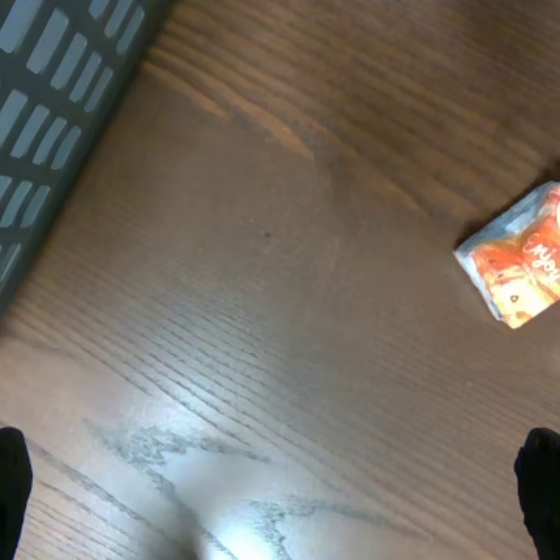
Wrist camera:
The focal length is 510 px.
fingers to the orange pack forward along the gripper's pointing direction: 18.3 cm.
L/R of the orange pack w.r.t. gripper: Right.
